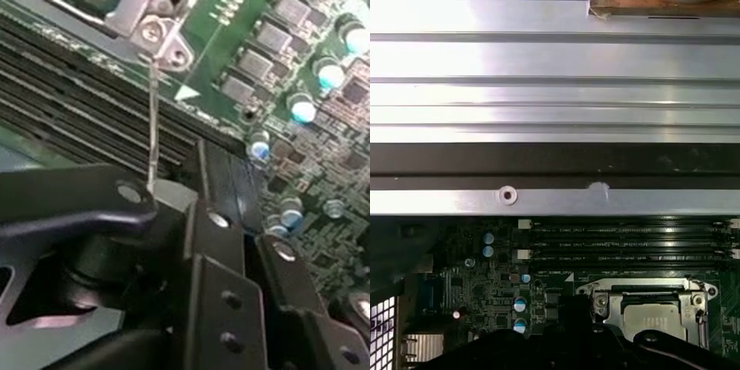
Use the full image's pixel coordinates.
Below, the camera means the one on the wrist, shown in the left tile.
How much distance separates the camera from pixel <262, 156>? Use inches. 8.4
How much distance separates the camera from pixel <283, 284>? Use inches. 4.3
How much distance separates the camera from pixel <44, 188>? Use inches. 4.0
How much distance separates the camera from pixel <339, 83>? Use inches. 7.8
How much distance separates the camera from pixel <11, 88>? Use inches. 8.3
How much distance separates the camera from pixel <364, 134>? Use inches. 8.5
